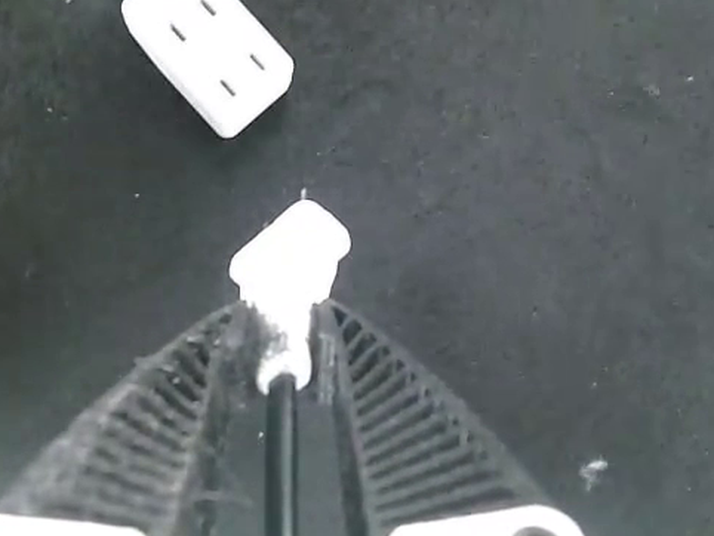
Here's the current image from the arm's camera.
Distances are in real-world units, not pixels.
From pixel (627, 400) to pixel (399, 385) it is 172mm.
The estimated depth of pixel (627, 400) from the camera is 250mm.
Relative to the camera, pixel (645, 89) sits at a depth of 250mm.
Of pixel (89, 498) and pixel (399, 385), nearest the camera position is pixel (89, 498).
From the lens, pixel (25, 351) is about 202mm away.
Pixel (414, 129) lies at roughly 230mm from the camera.
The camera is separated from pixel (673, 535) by 255mm.
